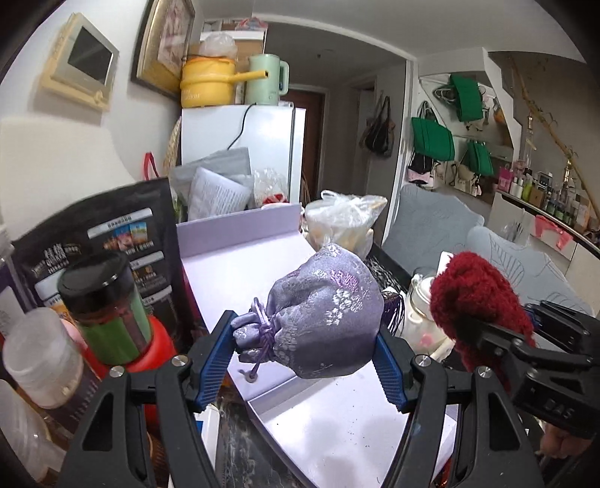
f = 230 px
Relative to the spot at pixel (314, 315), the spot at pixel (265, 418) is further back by 15.2 centimetres.
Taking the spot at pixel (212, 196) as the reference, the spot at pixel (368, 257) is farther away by 23.5 centimetres.
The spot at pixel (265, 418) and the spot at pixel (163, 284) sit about 21.7 centimetres from each other.
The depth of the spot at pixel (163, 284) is 25.4 centimetres.
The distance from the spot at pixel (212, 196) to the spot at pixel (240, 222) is 14.0 centimetres.
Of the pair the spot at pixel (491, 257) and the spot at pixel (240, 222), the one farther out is the spot at pixel (491, 257).
